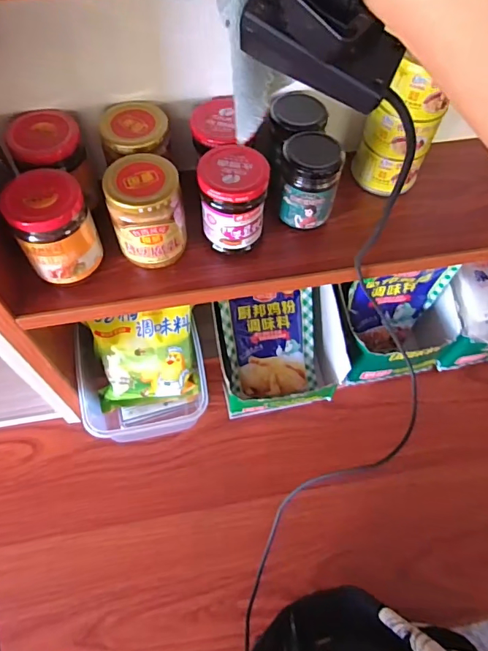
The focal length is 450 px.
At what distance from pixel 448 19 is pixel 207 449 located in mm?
590

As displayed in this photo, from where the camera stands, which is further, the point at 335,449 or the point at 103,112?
the point at 335,449

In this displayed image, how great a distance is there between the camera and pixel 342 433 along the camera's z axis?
665mm

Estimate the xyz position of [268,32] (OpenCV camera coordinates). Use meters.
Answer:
(0.010, -0.122, 0.185)

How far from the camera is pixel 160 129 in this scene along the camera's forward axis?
16.42 inches

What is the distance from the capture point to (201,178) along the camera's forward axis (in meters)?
0.393

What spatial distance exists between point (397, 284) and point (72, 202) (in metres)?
0.432

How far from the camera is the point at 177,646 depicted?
1.732 ft

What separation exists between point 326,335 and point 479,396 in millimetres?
265

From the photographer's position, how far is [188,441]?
2.143 feet

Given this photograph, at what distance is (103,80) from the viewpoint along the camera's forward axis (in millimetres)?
422

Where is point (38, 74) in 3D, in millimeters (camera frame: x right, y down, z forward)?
(-188, -229, 407)

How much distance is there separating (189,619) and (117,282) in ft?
1.364

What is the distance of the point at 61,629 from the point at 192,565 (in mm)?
166

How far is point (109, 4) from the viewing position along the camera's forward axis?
1.219 feet

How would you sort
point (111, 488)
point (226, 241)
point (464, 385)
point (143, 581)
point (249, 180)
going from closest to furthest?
point (249, 180) → point (226, 241) → point (143, 581) → point (111, 488) → point (464, 385)

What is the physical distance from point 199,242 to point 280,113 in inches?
5.95

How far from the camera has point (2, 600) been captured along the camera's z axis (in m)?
0.538

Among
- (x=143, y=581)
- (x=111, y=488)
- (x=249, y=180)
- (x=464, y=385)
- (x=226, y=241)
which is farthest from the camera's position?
(x=464, y=385)

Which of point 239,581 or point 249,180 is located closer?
point 249,180

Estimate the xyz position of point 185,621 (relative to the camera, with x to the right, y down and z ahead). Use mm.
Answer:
(-71, 359, 541)

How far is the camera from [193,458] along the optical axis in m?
0.644

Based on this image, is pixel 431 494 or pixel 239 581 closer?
pixel 239 581
